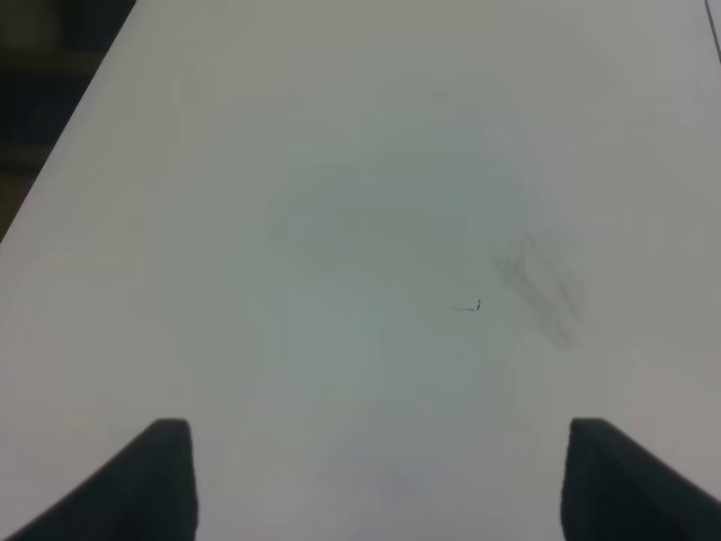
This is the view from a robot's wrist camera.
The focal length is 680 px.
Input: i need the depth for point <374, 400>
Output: 15.3 inches
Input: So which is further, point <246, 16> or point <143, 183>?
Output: Point <246, 16>
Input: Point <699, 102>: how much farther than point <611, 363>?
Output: 4.2 inches
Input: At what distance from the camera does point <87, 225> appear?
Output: 18.6 inches
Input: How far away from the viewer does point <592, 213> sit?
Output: 17.7 inches
